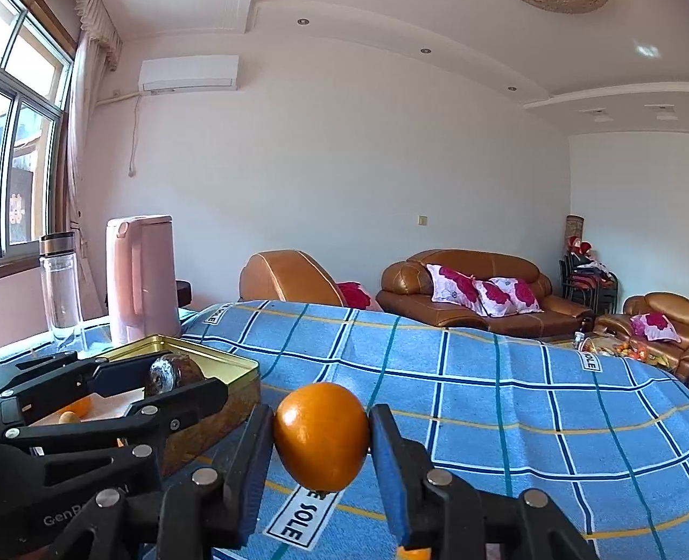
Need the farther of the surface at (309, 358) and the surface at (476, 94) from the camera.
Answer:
the surface at (476, 94)
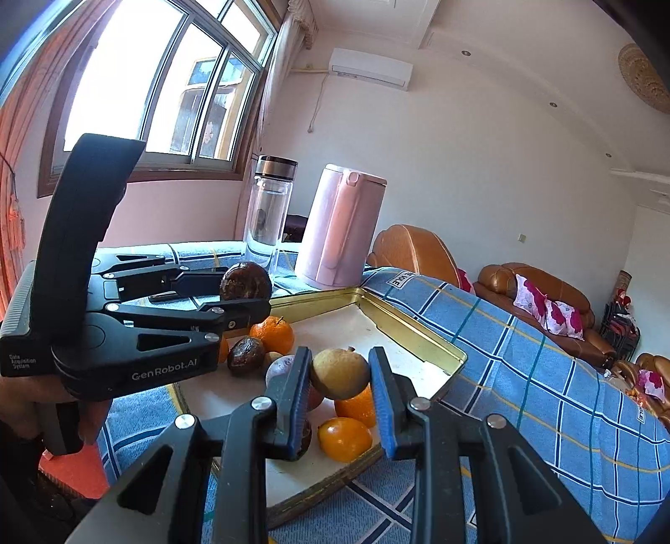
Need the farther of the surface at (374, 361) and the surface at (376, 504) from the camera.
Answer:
the surface at (376, 504)
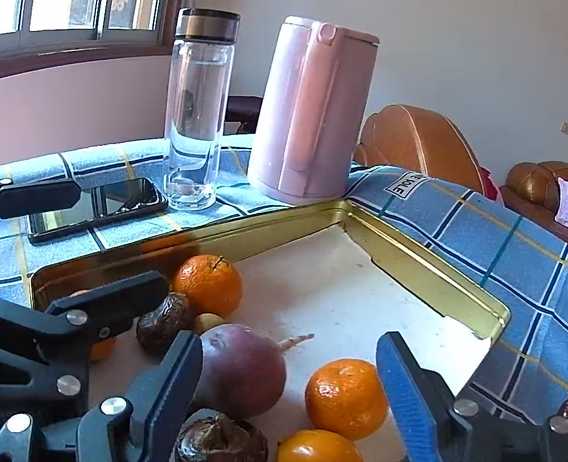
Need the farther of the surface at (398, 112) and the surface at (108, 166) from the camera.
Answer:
the surface at (398, 112)
